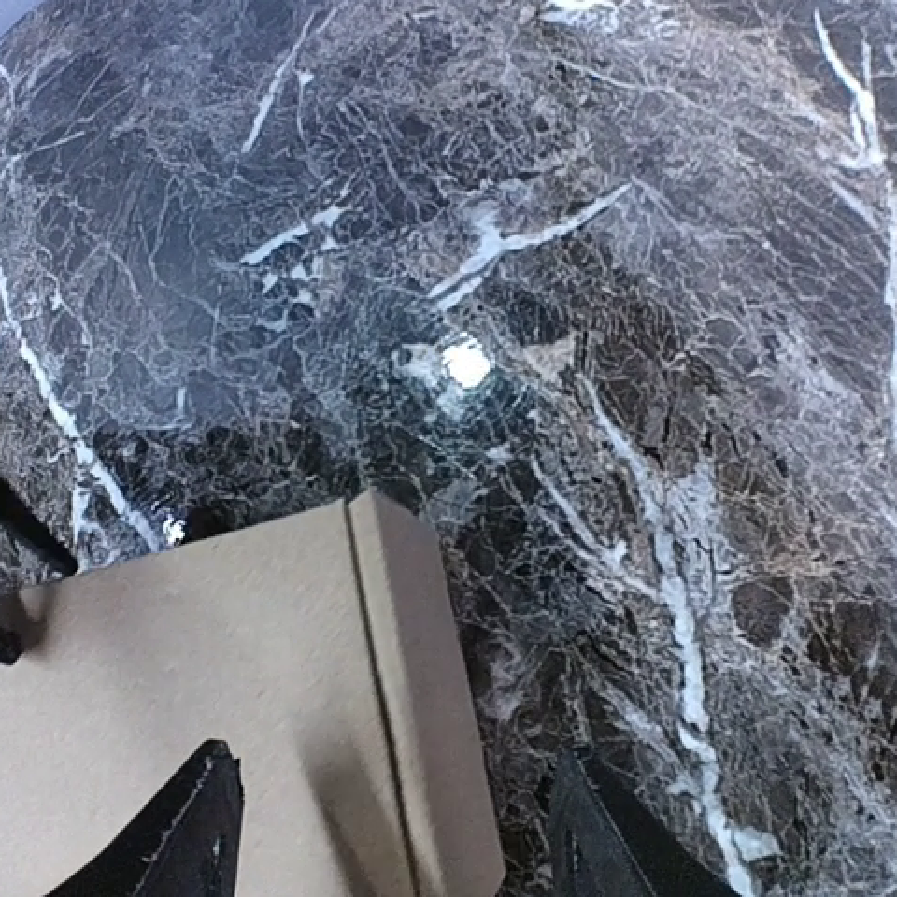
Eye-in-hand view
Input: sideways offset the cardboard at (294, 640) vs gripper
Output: left: 0.019 m
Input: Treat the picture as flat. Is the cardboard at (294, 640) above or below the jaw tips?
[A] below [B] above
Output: B
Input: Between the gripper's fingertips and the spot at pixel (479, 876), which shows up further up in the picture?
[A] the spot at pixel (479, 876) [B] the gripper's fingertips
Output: B
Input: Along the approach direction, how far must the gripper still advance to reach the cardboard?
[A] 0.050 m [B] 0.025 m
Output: B
